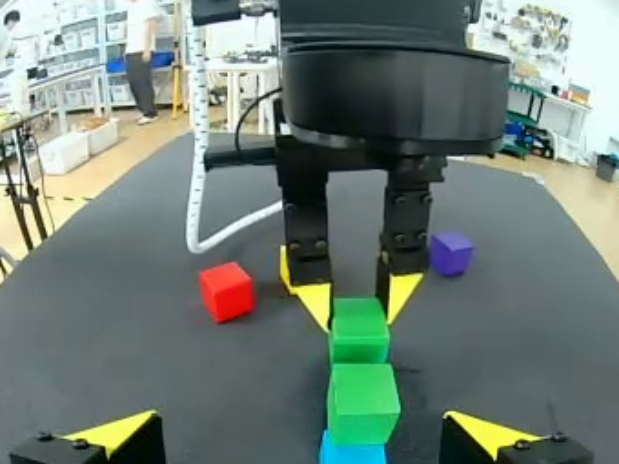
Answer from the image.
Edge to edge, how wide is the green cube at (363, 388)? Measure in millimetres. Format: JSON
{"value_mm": 32}
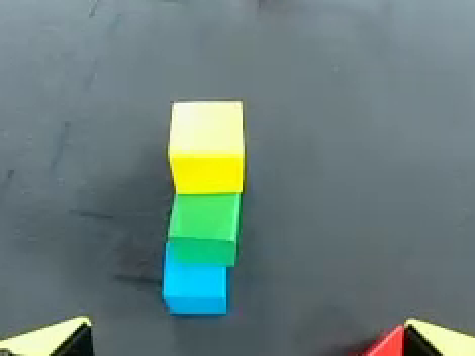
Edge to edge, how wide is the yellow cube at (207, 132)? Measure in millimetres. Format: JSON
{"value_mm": 31}
